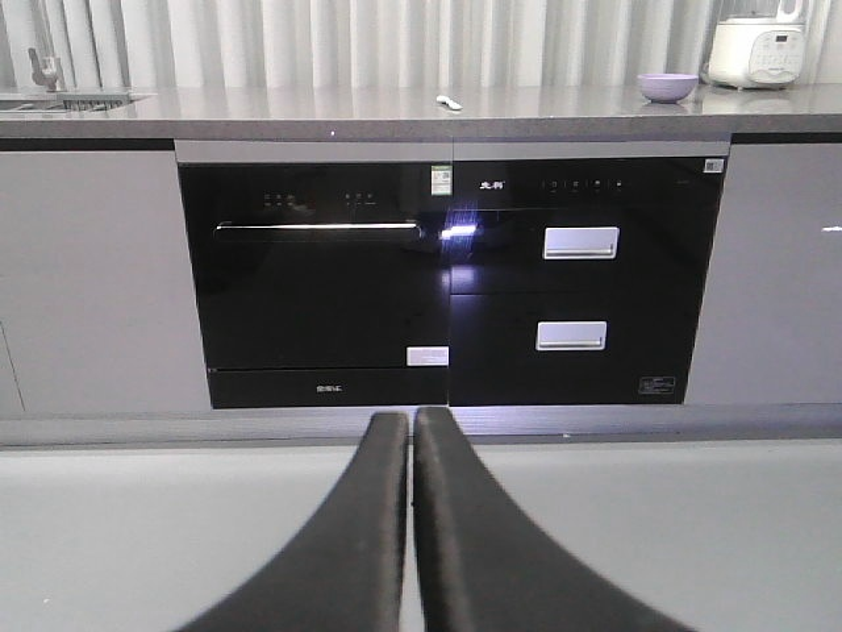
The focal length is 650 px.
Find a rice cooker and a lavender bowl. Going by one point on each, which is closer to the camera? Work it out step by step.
Rice cooker: at (757, 45), depth ≈ 167.9 cm
Lavender bowl: at (667, 88), depth ≈ 147.1 cm
Compare the depths: 147.1 < 167.9
Closer: lavender bowl
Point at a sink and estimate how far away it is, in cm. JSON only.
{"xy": [59, 99], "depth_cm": 166.4}
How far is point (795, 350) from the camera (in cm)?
157.5
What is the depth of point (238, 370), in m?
1.559
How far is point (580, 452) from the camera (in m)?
1.627
